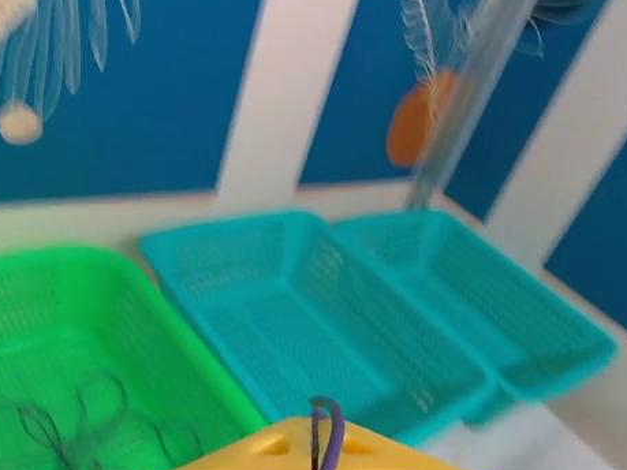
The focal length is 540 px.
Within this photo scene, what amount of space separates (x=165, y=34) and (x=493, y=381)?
47.9cm

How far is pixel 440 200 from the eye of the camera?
0.921 m

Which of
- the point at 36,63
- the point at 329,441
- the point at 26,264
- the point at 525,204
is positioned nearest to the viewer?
the point at 329,441

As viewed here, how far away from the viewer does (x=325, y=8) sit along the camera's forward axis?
0.608 metres

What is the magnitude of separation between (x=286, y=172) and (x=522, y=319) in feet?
1.354

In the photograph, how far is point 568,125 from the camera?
2.452 feet

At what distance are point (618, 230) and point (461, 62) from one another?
325mm

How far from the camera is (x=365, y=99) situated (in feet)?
2.396

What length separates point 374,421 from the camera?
0.599 metres

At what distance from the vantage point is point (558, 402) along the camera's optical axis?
2.574 ft

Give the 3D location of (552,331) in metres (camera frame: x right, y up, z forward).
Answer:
(0.343, -0.138, 0.768)

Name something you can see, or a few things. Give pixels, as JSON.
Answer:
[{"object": "thin purple strand", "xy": [325, 466]}]

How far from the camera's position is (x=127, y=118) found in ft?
1.782

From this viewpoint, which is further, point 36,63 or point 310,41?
point 310,41

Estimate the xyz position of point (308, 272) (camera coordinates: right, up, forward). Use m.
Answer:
(-0.008, -0.052, 0.741)

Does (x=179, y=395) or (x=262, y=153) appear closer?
(x=179, y=395)

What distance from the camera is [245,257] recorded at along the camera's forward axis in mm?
702

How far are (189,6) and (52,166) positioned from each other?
0.205 meters
